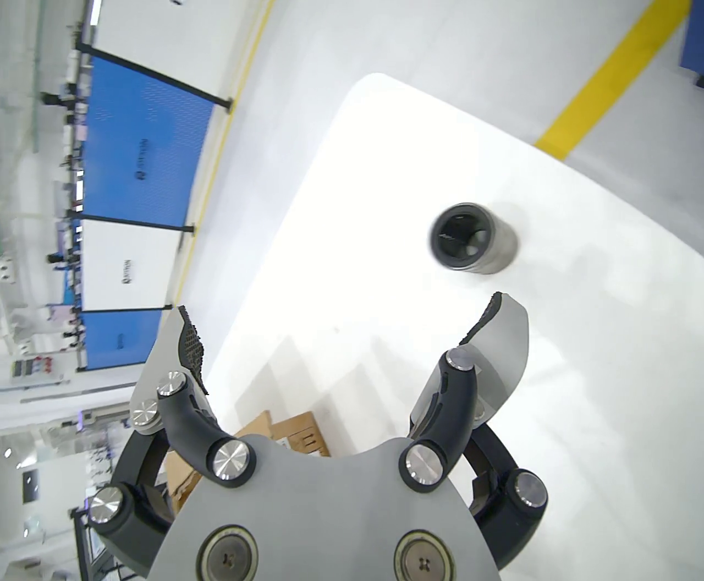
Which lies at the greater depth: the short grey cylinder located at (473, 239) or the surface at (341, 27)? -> The surface at (341, 27), it's more distant.
